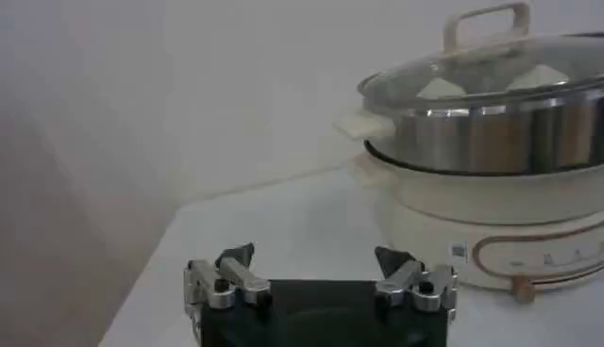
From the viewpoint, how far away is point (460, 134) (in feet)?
0.868

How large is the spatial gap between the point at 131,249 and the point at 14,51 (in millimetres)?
490

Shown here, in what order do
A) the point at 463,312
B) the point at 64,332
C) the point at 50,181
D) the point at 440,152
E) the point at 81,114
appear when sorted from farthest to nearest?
the point at 64,332 > the point at 50,181 > the point at 81,114 > the point at 463,312 > the point at 440,152

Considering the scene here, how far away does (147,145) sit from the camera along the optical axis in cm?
68.9

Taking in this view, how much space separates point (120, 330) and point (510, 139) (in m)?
0.503

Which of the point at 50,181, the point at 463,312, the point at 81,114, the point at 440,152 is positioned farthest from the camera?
the point at 50,181

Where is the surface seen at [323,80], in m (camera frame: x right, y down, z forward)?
(0.048, -0.193, 0.644)

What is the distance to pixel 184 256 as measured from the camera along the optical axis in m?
0.539

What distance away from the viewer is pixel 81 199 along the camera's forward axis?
736mm

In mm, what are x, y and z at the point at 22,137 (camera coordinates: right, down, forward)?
(-602, -79, 670)

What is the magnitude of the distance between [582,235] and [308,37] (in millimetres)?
520

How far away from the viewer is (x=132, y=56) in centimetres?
61.3

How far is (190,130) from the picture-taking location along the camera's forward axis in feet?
2.225

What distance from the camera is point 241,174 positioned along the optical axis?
2.378 feet

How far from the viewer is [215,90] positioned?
64.4cm

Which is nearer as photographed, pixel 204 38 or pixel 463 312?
pixel 463 312

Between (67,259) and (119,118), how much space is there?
0.435 metres

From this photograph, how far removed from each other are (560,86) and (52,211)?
0.961 meters

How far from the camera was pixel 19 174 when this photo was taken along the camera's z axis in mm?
705

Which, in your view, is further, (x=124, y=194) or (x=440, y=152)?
(x=124, y=194)

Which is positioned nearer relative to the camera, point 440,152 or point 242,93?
point 440,152

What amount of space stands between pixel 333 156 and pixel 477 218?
16.97 inches

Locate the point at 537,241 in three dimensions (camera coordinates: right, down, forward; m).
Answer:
(0.222, 0.064, 0.289)
